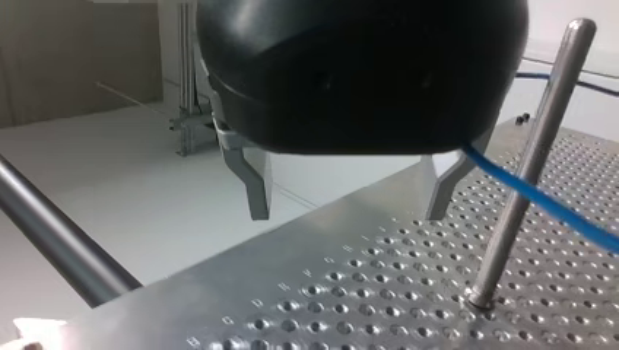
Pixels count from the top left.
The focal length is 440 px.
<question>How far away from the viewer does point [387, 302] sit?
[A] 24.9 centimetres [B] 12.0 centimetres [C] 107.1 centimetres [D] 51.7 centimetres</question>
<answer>[A]</answer>
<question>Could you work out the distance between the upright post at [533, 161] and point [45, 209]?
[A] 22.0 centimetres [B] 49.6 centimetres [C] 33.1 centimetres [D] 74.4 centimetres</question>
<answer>[C]</answer>
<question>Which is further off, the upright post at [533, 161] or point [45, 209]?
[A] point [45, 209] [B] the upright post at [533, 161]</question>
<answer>[A]</answer>
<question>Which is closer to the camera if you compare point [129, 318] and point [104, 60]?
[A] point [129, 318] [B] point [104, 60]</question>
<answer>[A]</answer>
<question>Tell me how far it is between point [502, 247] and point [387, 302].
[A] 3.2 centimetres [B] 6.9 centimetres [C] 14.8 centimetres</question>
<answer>[B]</answer>
